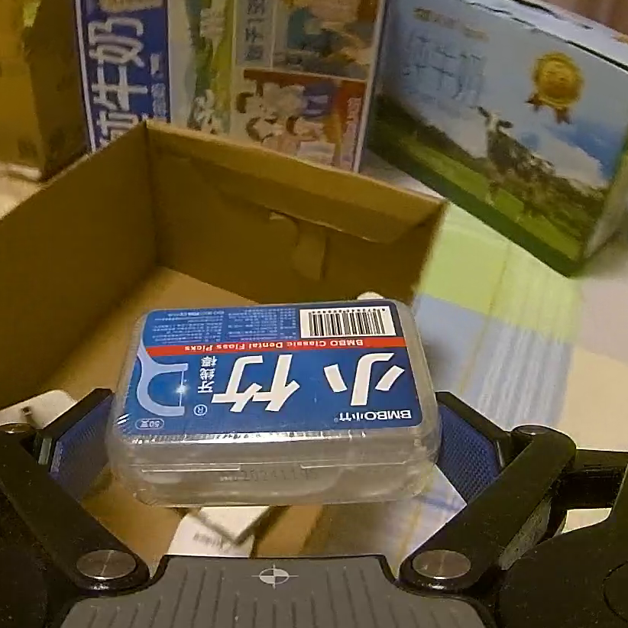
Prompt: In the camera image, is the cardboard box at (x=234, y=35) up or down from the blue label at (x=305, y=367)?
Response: Up.

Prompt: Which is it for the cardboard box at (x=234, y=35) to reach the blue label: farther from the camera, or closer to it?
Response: Closer.

